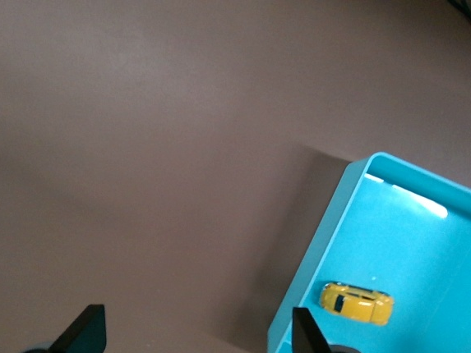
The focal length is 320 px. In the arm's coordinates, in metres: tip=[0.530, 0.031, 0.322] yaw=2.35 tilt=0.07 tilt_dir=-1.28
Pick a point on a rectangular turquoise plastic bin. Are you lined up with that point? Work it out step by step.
Rectangular turquoise plastic bin: pixel (399, 233)
Spot straight below the gripper: (225, 219)
Gap right in the picture ≈ 0.262 m
Gap up in the picture ≈ -0.022 m
Picture right, in the arm's axes = (cos(yaw), sin(yaw)) = (cos(2.35), sin(2.35)) = (-0.703, 0.711)
Picture up, in the arm's axes = (-sin(yaw), cos(yaw)) = (-0.711, -0.703)
Move = gap right · picture right + gap up · picture up = 0.262 · (-0.703, 0.711) + (-0.022) · (-0.711, -0.703) = (-0.169, 0.202) m
Target = tip + move = (0.530, 0.031) + (-0.169, 0.202) = (0.361, 0.233) m
Distance to move = √((-0.169)² + 0.202²) = 0.263 m
Lined up (within 0.02 m)? 0.263 ≥ 0.02, so no
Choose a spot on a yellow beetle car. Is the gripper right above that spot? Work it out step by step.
Yellow beetle car: pixel (354, 303)
Spot straight below the gripper: (225, 219)
Gap right in the picture ≈ 0.183 m
Gap up in the picture ≈ -0.115 m
Picture right, in the arm's axes = (cos(yaw), sin(yaw)) = (cos(2.35), sin(2.35)) = (-0.703, 0.711)
Picture up, in the arm's axes = (-sin(yaw), cos(yaw)) = (-0.711, -0.703)
Move = gap right · picture right + gap up · picture up = 0.183 · (-0.703, 0.711) + (-0.115) · (-0.711, -0.703) = (-0.047, 0.211) m
Target = tip + move = (0.530, 0.031) + (-0.047, 0.211) = (0.483, 0.242) m
Distance to move = √((-0.047)² + 0.211²) = 0.216 m
Lined up (within 0.02 m)? 0.216 ≥ 0.02, so no
